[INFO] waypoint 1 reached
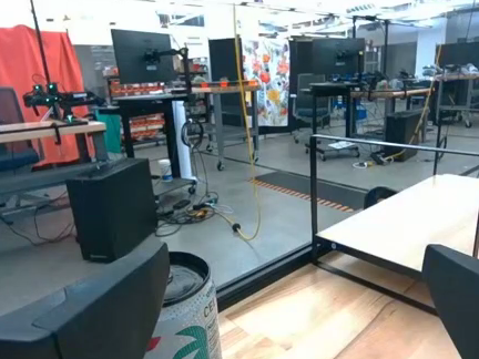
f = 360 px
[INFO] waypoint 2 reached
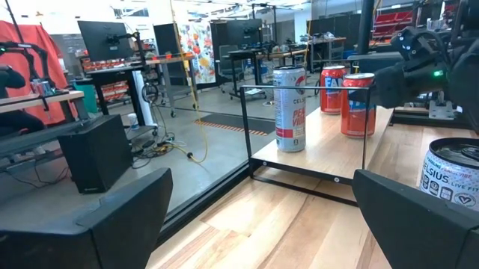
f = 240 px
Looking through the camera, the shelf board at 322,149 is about 46 cm away.
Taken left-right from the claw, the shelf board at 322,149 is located 14 cm to the right.
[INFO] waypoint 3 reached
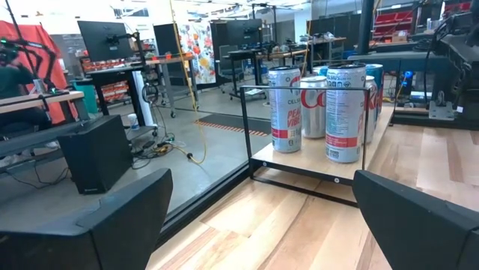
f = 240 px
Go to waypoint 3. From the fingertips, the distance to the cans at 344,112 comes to 32 cm.
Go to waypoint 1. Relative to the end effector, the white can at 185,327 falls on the left.
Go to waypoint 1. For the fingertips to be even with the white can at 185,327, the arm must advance 4 cm.
